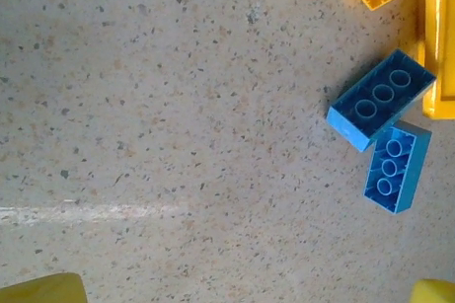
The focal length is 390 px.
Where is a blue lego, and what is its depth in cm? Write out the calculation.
Location: (402, 146)
Edges: (383, 207), (408, 123)
Size in pixels = √((408 - 383)² + (207 - 123)²) = 88 px
Physical size ≈ 6.6 cm
Depth = focal length · physical size / size in pixels = 390 · 6.6 / 88 = 29.2 cm
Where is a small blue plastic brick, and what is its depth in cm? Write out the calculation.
Location: (377, 100)
Edges: (342, 134), (415, 61)
Size in pixels = √((415 - 342)² + (134 - 61)²) = 103 px
Physical size ≈ 6.7 cm
Depth = focal length · physical size / size in pixels = 390 · 6.7 / 103 = 25.4 cm
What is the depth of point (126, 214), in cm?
19.6
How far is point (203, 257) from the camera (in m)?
0.24
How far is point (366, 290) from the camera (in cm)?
38.0
